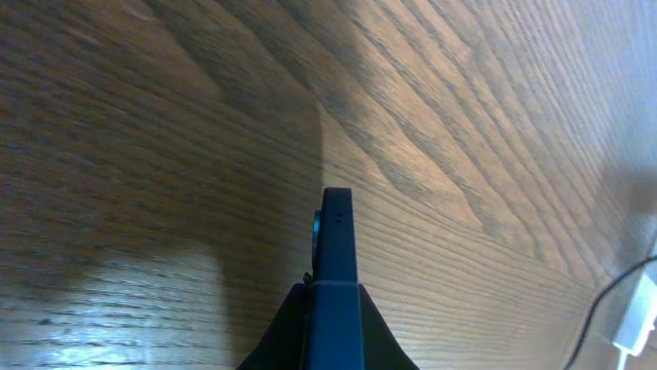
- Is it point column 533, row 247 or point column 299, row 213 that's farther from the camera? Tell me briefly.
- Point column 533, row 247.
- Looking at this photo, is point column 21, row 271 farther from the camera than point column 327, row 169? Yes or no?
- no
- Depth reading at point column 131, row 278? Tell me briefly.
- Roughly 9.0 centimetres from the viewpoint.
